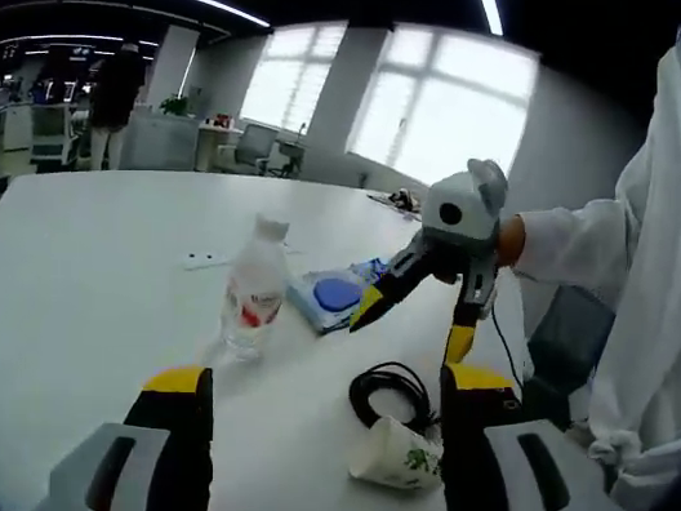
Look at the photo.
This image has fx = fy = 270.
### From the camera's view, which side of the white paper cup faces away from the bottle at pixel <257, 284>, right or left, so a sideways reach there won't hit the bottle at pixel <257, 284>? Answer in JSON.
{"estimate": "right"}

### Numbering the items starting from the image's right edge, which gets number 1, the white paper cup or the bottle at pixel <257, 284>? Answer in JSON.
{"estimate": "the white paper cup"}

